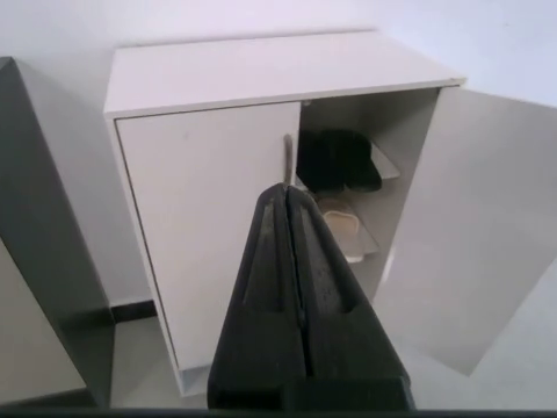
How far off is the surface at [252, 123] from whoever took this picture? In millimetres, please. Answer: roughly 511 mm
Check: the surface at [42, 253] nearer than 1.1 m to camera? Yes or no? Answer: yes
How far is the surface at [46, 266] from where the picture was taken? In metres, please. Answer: roughly 0.647 m
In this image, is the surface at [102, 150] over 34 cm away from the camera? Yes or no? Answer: yes
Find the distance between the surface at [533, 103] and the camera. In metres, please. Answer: roughly 0.522 m
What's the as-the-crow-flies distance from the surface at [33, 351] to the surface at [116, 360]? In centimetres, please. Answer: roughly 34.4 cm
